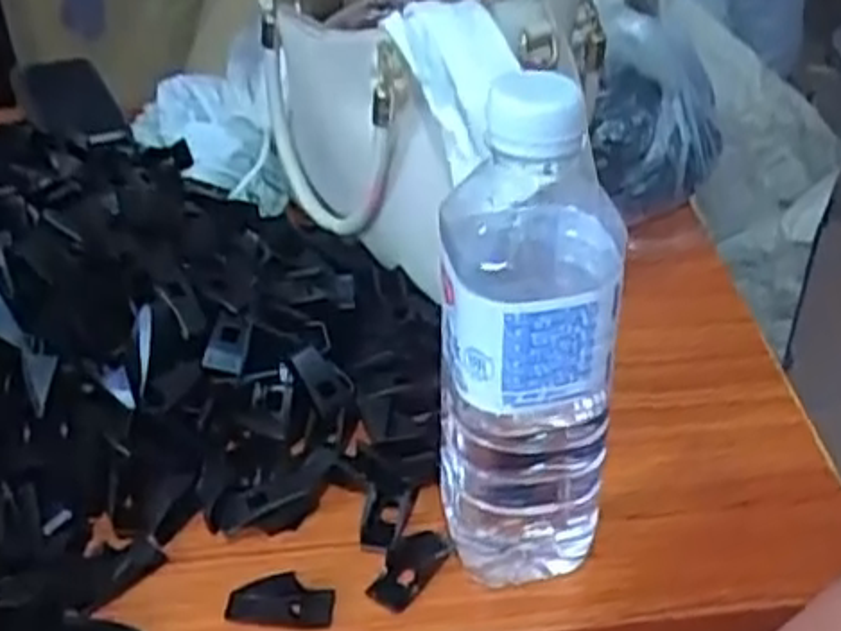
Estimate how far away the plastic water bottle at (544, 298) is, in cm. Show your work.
Edge pixels: (531, 70), (531, 581)
Physical span: about 19.5 cm
Span in the image = 581 - 70 = 511 px
Focal length: about 1040 px
Depth = focal length * physical span / span in the image = 1040 * 19.5 / 511 = 39.7 cm
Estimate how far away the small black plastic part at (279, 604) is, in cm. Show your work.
Edge pixels: (229, 594), (334, 604)
Physical span: about 4.4 cm
Span in the image = sqrt((334 - 229)^2 + (604 - 594)^2) = 105 px
Depth = focal length * physical span / span in the image = 1040 * 4.4 / 105 = 43.6 cm
